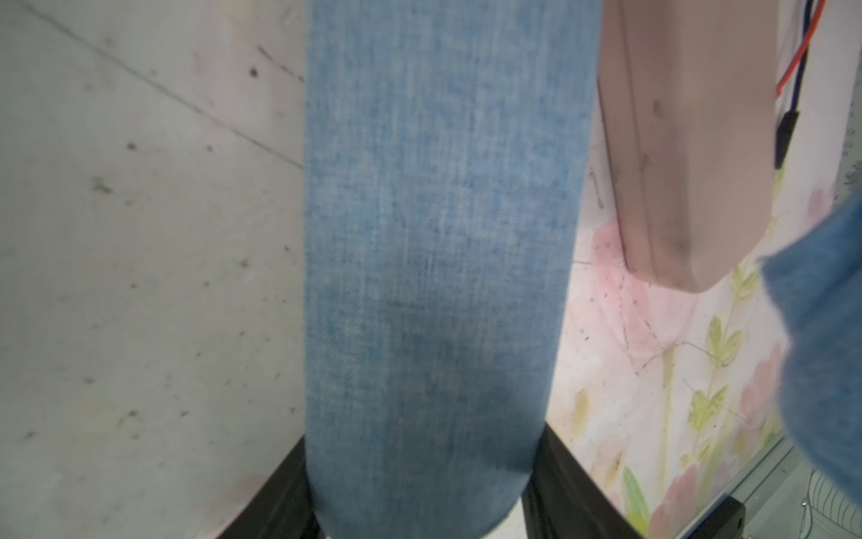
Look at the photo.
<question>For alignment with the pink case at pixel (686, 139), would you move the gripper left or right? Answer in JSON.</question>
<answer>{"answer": "right"}</answer>
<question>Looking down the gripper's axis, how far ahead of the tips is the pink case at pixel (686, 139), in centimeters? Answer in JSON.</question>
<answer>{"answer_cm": 4.6}</answer>
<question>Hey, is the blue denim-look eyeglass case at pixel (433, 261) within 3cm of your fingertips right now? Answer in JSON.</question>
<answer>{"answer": false}</answer>
